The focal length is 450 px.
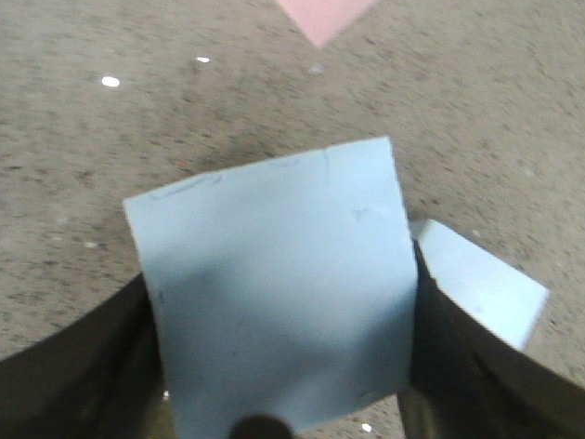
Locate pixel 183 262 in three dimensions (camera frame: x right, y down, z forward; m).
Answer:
(-0.022, 0.009, 0.093)

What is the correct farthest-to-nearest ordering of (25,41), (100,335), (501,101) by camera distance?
(501,101), (25,41), (100,335)

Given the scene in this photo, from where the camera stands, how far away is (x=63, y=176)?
0.736 feet

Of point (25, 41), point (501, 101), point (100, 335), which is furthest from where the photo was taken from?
point (501, 101)

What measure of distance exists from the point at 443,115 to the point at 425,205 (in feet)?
0.171

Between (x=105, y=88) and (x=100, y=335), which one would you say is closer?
(x=100, y=335)

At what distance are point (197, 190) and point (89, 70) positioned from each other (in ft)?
0.570

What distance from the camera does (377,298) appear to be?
101 mm

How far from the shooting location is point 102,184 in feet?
0.744

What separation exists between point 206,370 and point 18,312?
165 mm

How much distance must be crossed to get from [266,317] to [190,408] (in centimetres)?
2.4

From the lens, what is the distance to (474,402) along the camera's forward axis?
0.257 ft

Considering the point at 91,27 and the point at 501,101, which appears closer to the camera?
the point at 91,27

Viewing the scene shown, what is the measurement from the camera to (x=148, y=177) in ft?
0.755

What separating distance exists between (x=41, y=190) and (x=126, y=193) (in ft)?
0.129

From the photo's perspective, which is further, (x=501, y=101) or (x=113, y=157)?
(x=501, y=101)

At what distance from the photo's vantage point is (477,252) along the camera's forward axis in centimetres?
19.1

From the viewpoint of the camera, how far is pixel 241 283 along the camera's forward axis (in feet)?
0.312

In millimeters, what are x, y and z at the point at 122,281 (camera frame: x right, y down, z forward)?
(-83, 30, 226)

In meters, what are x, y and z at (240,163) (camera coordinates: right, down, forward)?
(-0.028, -0.029, 0.237)

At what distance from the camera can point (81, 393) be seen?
7.1 cm

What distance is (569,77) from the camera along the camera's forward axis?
26.9cm
